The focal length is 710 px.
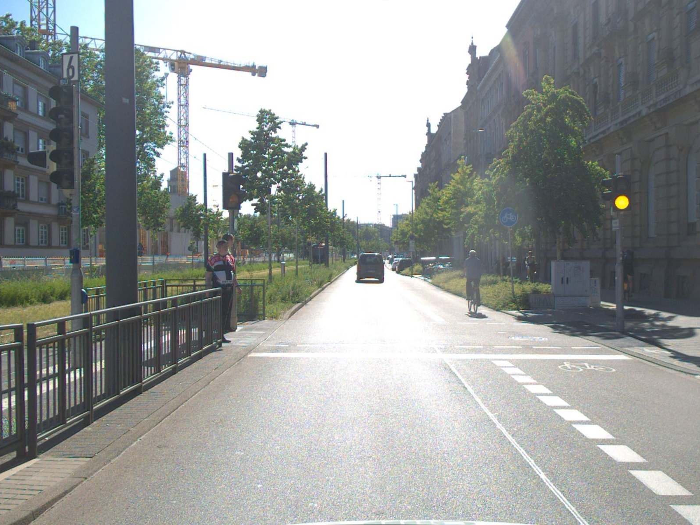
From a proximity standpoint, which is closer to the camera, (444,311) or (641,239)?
(444,311)

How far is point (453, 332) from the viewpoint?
585 inches

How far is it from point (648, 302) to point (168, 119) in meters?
62.5

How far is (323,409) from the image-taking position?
7174mm

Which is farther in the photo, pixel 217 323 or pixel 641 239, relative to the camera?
pixel 641 239

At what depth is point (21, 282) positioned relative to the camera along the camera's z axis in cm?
2412

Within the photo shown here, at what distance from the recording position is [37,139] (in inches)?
2151

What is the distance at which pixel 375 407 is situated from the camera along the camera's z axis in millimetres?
7199

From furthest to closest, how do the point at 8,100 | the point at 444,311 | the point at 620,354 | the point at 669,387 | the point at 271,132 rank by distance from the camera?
the point at 8,100 → the point at 271,132 → the point at 444,311 → the point at 620,354 → the point at 669,387

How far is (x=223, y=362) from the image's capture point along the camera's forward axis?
10.4 m

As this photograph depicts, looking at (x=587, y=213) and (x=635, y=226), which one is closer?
(x=587, y=213)

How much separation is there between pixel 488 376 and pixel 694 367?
312cm

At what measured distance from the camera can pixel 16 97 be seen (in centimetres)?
5183

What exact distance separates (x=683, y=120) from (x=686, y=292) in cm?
544

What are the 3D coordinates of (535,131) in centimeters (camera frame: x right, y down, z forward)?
(614, -414, 2313)

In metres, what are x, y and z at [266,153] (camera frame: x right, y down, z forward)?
(-2.79, -3.48, 23.74)

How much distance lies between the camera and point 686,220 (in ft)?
77.4

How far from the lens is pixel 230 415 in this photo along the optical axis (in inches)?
275

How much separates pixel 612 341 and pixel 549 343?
4.09 ft

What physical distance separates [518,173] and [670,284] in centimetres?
640

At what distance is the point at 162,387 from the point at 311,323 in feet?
28.0

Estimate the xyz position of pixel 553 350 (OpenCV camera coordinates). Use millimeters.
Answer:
(3451, 1422, 11845)

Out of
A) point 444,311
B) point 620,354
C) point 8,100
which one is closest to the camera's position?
point 620,354
